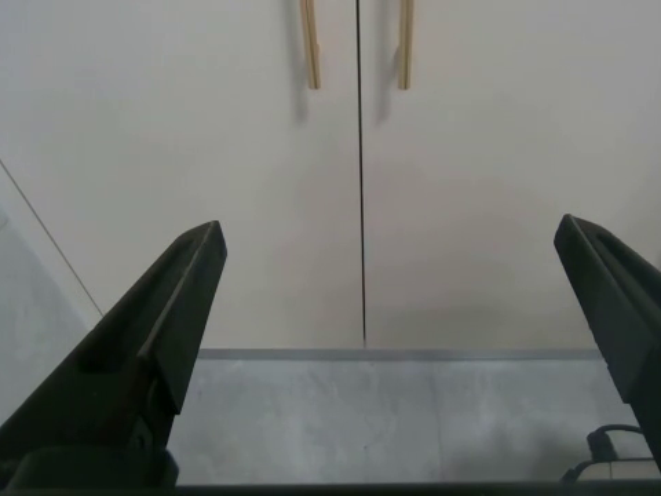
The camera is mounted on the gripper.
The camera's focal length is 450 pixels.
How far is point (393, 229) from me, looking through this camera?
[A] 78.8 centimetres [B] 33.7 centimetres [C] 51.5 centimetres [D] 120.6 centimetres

C

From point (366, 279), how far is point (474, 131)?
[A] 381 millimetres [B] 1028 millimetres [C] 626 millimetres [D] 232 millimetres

D

